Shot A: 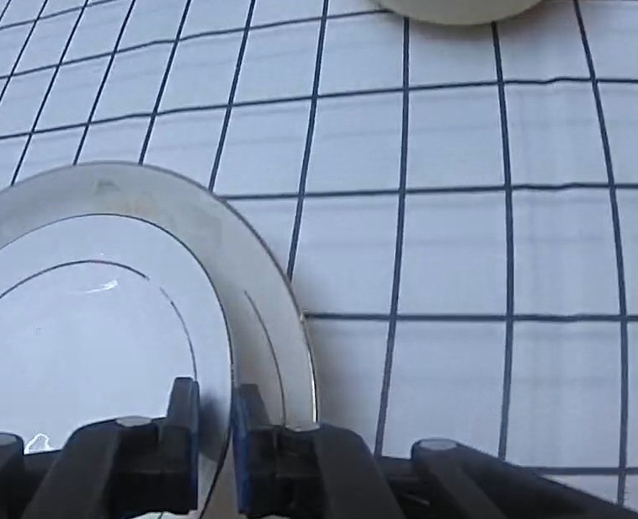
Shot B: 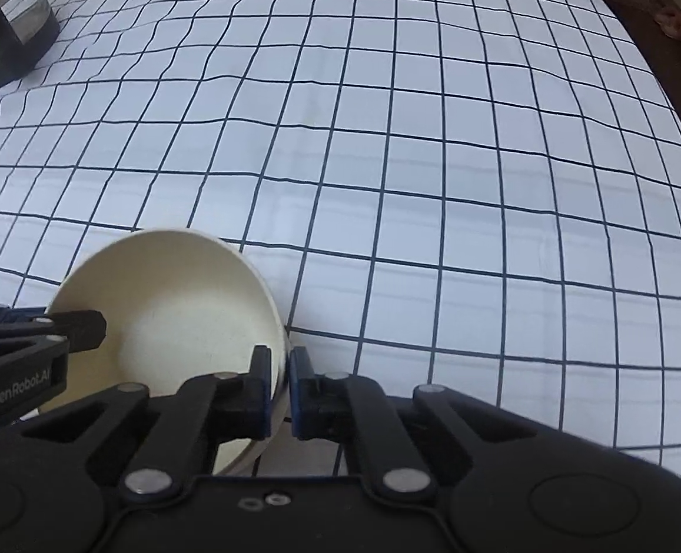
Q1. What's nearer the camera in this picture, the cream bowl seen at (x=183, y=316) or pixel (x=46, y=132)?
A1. The cream bowl seen at (x=183, y=316).

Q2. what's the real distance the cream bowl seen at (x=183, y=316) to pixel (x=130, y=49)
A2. 31.6 cm.

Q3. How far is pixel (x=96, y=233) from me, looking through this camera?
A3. 26.4 cm.

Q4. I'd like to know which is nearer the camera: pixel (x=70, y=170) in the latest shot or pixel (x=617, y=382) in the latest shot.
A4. Pixel (x=617, y=382) in the latest shot.

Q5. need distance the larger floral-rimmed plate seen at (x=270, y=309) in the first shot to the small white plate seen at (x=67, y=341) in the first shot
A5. 7.0 cm.

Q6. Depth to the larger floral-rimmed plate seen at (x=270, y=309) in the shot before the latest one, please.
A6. 17.0 cm.

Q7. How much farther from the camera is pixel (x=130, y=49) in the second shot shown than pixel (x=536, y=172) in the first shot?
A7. 13.3 cm.

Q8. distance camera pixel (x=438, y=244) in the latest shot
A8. 25.4 cm.

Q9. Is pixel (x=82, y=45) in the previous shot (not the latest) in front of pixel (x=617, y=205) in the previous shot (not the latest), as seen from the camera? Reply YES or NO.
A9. NO.

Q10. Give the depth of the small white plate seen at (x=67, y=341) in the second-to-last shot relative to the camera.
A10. 18.8 cm.

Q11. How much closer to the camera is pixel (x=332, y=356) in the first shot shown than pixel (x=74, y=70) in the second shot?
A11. 13.6 cm.

